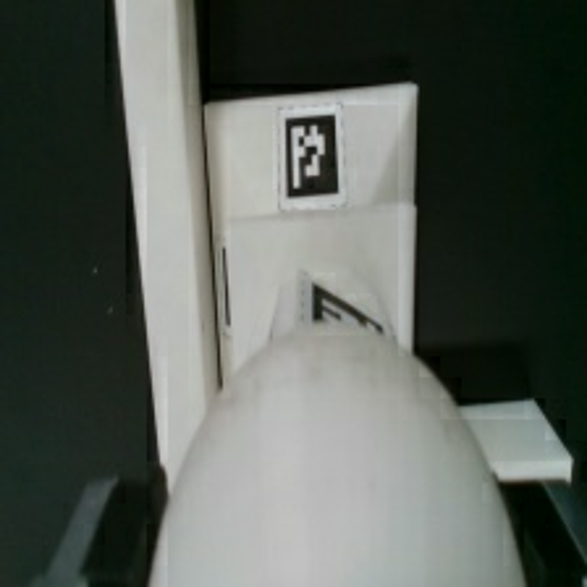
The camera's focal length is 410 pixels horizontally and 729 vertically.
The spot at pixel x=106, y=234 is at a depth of 0.19 m.
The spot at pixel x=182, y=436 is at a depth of 0.17 m.
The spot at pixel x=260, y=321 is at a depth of 0.13 m.
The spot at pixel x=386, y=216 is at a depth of 0.12 m.
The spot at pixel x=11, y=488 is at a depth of 0.21 m.
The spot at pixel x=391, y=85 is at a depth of 0.18 m.
